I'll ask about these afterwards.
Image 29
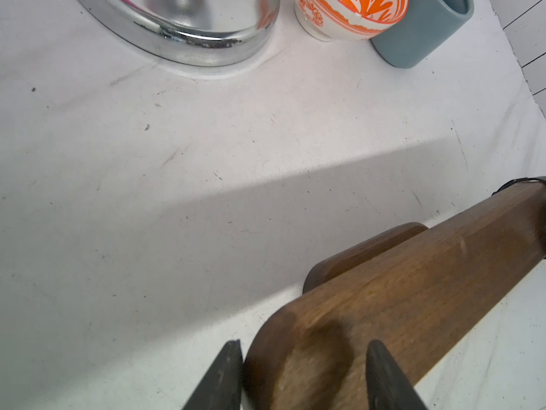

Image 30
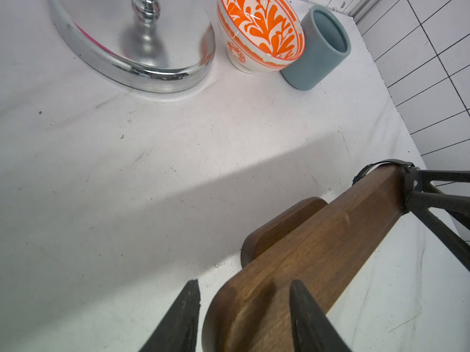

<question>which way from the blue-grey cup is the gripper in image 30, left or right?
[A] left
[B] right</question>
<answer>A</answer>
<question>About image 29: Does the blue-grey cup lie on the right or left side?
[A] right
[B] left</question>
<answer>A</answer>
